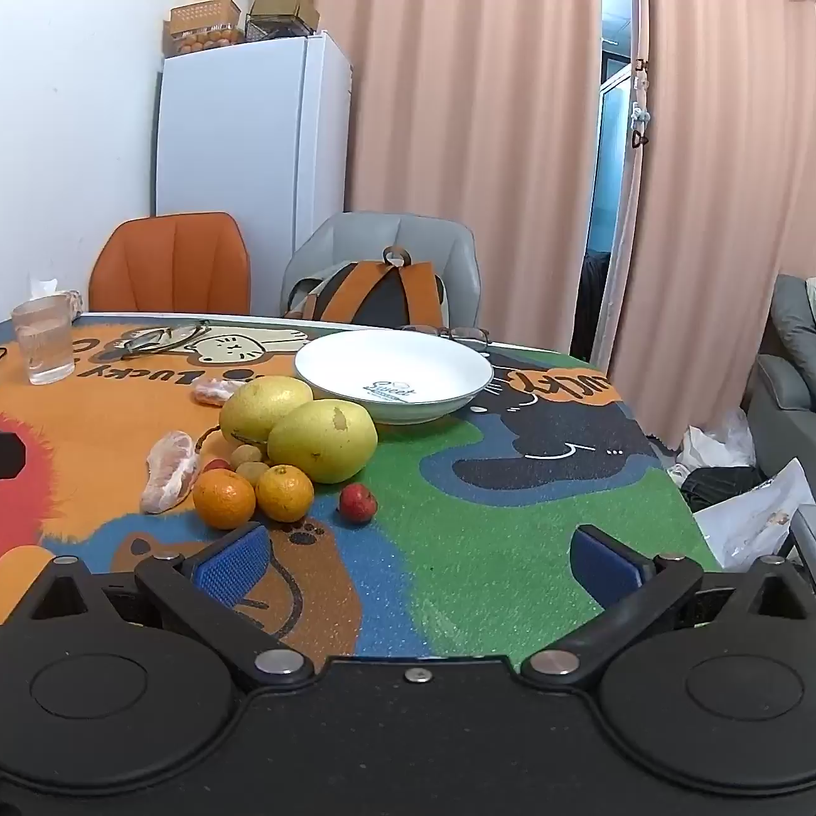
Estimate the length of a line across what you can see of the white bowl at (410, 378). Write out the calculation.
Actual span: about 19.1 cm
Opposite edges: (299, 376), (491, 376)
Span in the image = 491 - 299 = 192 px
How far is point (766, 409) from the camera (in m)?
1.57
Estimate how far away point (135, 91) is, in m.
0.93
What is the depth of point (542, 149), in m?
1.43
